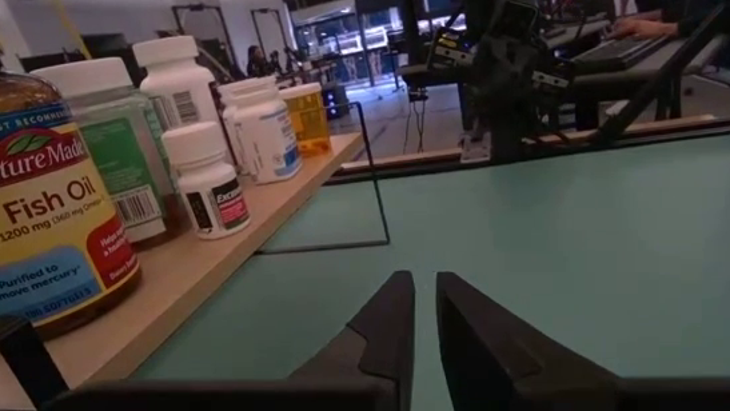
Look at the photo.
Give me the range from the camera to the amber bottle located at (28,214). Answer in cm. 17.2 cm
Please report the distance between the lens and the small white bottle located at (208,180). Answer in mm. 259 mm
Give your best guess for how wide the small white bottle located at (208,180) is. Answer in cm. 3.5 cm
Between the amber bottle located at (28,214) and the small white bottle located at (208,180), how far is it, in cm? 9.7 cm
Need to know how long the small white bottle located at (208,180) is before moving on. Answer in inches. 2.7 in
